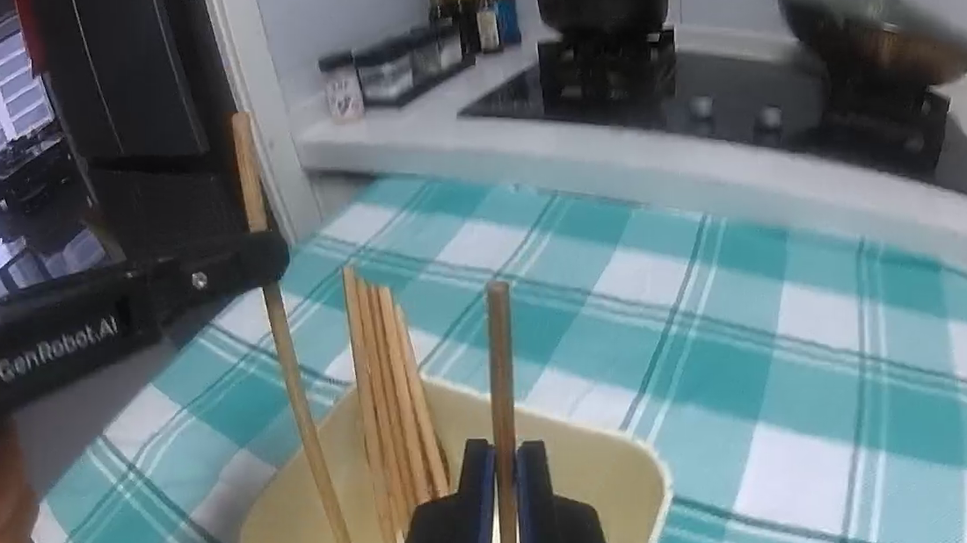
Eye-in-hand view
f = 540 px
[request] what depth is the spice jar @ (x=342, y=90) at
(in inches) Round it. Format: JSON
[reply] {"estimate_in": 29}
